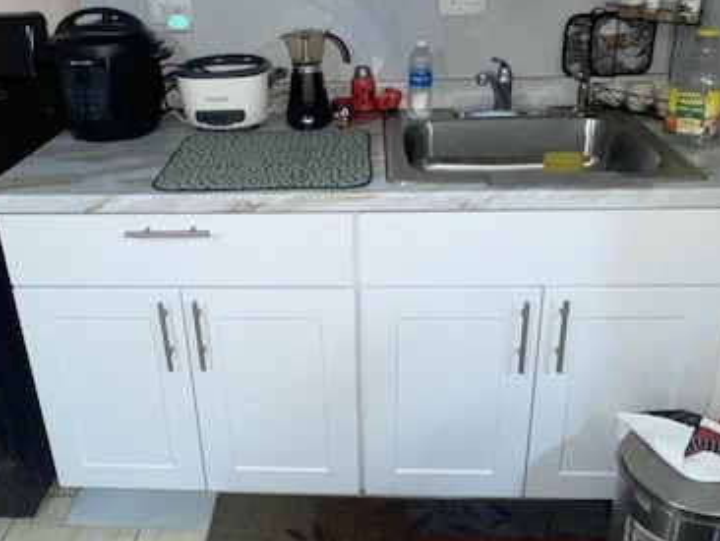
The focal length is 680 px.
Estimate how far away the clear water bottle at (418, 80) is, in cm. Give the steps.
Endpoints: (422, 41), (418, 119)
Real size ≈ 20.6 cm
Apparent size = √((422 - 418)² + (119 - 41)²) = 78 px
Depth = focal length × real size / apparent size = 680 × 20.6 / 78 = 179.6 cm
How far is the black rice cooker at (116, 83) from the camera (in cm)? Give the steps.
Endpoints: (109, 6), (109, 143)
Real size ≈ 33.3 cm
Apparent size = 143 - 6 = 137 px
Depth = focal length × real size / apparent size = 680 × 33.3 / 137 = 165.3 cm
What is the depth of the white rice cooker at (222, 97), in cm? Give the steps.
Endpoints: (171, 79), (274, 79)
Real size ≈ 25.6 cm
Apparent size = 274 - 171 = 103 px
Depth = focal length × real size / apparent size = 680 × 25.6 / 103 = 169.0 cm
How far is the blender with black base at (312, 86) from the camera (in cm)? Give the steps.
Endpoints: (316, 29), (316, 131)
Real size ≈ 25.8 cm
Apparent size = 131 - 29 = 102 px
Depth = focal length × real size / apparent size = 680 × 25.8 / 102 = 172.0 cm
